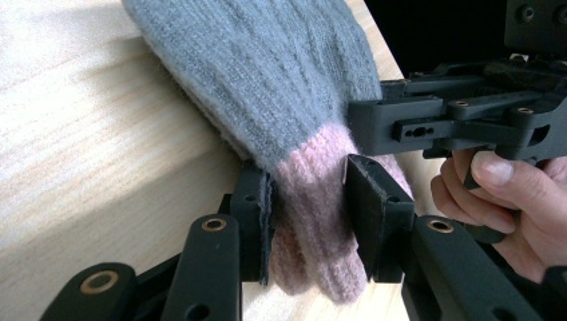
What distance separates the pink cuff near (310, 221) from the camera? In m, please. 0.09 metres
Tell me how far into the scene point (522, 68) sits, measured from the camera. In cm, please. 15 centimetres
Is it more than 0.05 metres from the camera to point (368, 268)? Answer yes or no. yes
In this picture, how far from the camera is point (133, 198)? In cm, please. 9 centimetres
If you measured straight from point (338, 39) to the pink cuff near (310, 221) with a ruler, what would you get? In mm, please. 86 millimetres
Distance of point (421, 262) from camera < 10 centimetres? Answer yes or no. yes
